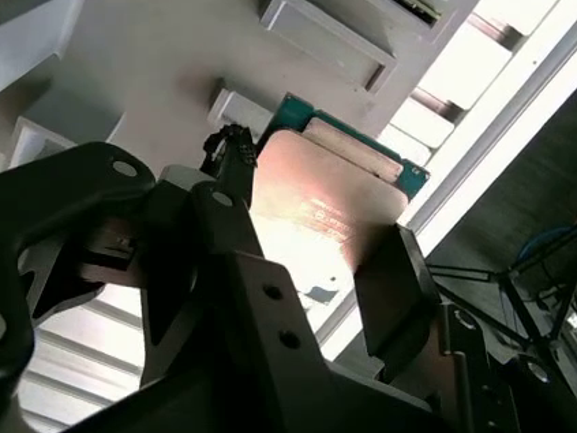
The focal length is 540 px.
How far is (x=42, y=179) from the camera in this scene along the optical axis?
96 millimetres

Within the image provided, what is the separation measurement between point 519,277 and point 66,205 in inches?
52.00

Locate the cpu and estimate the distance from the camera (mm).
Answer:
(314,196), 148 mm

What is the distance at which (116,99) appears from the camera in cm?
24.7

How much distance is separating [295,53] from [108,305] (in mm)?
185

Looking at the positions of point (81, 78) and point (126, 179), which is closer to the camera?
point (126, 179)

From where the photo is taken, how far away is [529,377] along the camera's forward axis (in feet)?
0.357

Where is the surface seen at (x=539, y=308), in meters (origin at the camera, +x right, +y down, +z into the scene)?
(0.604, 0.220, 1.298)

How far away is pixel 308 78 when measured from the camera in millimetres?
242

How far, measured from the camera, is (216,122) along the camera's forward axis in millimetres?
241

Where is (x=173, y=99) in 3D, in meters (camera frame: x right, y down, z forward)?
(-0.052, -0.053, 0.247)

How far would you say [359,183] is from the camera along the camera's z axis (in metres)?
0.147

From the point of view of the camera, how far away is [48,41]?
21.3 centimetres

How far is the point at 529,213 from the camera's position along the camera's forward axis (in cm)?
128.1

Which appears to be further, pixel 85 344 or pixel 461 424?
pixel 85 344

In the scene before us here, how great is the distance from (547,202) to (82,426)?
1356 millimetres

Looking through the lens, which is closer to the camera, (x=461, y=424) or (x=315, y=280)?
(x=461, y=424)

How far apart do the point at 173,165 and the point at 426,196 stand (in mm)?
184
